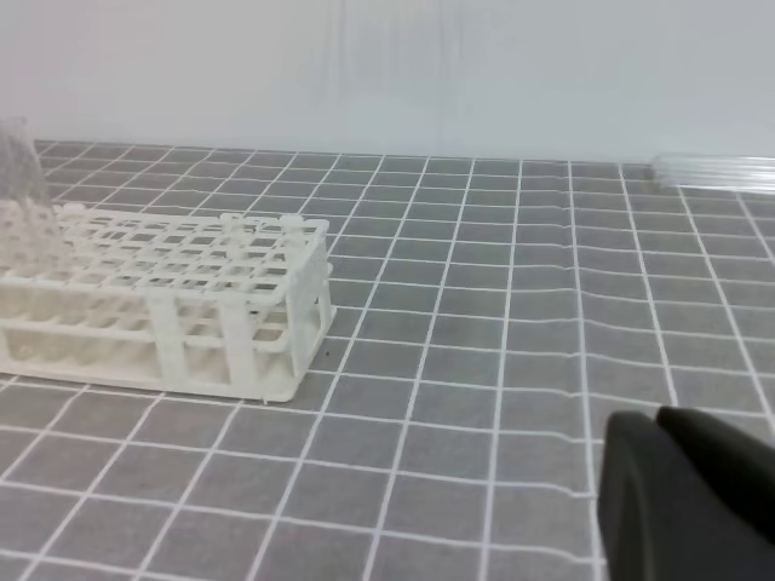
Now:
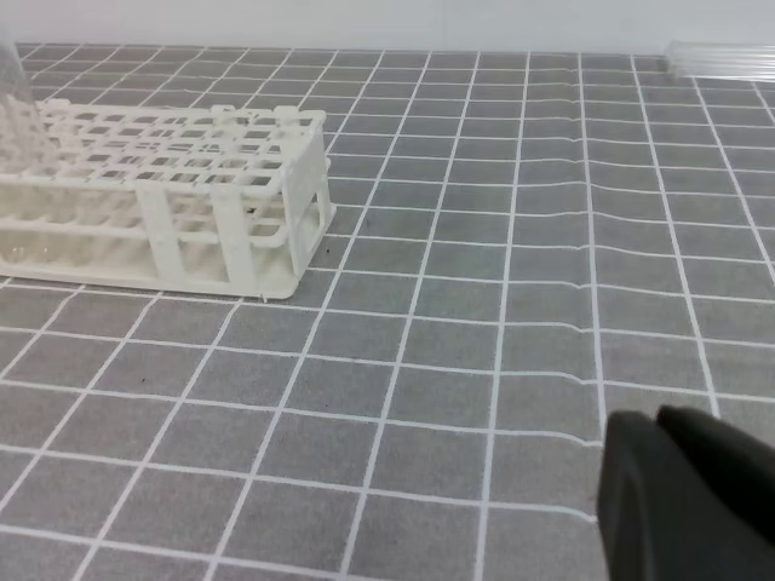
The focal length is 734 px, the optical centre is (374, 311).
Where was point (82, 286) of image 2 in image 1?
[87, 385]
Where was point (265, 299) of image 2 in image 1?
[265, 402]
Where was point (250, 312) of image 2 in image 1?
[249, 415]
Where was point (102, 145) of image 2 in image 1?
[114, 251]
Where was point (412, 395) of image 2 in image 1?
[408, 504]
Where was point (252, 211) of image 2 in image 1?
[255, 313]
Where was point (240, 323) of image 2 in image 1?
[240, 426]
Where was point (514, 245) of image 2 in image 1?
[507, 350]
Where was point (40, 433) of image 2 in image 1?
[39, 538]
